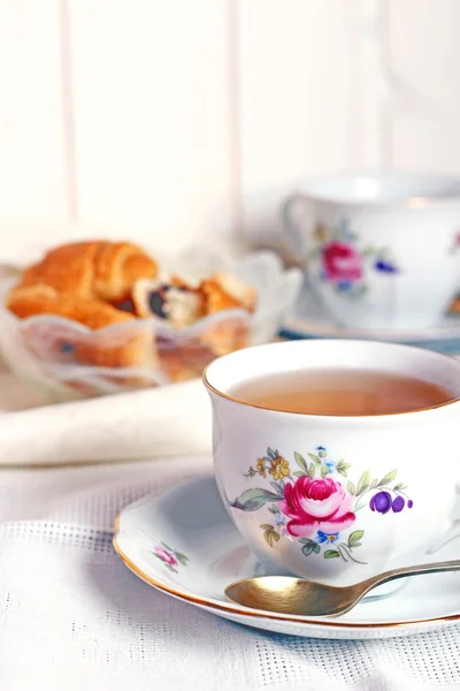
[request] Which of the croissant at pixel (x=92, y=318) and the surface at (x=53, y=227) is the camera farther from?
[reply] surface at (x=53, y=227)
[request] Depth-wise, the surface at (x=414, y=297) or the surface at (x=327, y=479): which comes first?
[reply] surface at (x=327, y=479)
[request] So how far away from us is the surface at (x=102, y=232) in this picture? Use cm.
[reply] 97.0
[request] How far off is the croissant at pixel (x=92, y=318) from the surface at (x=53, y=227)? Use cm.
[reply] 16.6
